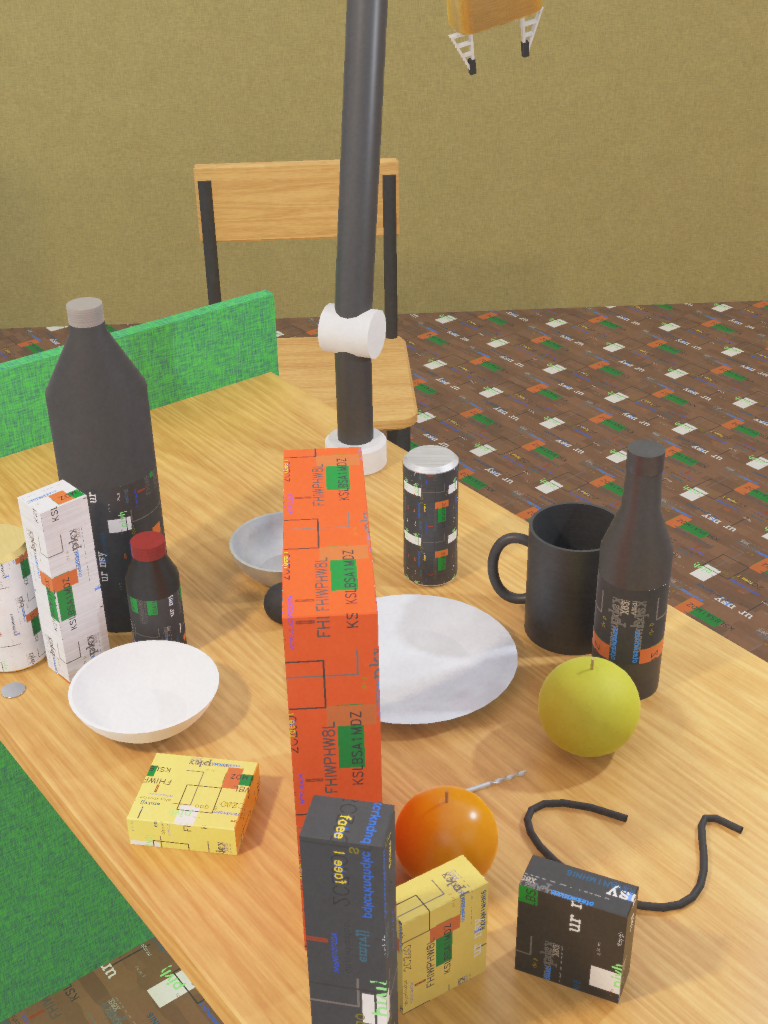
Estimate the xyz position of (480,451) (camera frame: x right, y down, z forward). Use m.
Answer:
(0.250, -0.157, 3.390)

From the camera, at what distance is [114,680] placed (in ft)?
3.743

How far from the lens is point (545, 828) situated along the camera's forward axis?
999 millimetres

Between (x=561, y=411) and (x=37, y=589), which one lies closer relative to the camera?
(x=37, y=589)

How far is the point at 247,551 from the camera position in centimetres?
131.4

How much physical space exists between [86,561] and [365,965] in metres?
0.482

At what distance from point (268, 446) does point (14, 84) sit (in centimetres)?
268.3

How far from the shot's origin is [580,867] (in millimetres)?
964

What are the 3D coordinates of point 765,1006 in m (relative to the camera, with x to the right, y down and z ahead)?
(0.250, 0.324, 0.857)

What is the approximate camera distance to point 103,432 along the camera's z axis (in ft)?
3.680

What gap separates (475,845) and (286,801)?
0.183 meters

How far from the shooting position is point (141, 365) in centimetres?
160.1

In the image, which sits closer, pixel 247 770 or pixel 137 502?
pixel 247 770

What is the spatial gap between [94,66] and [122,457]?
2965mm

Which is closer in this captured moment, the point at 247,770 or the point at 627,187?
the point at 247,770

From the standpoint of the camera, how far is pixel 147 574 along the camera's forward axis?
44.84 inches

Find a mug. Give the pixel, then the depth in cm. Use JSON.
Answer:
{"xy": [558, 574], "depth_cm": 114.7}

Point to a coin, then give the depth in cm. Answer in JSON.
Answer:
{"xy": [13, 690], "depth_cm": 115.2}

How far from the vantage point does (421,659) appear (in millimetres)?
1178
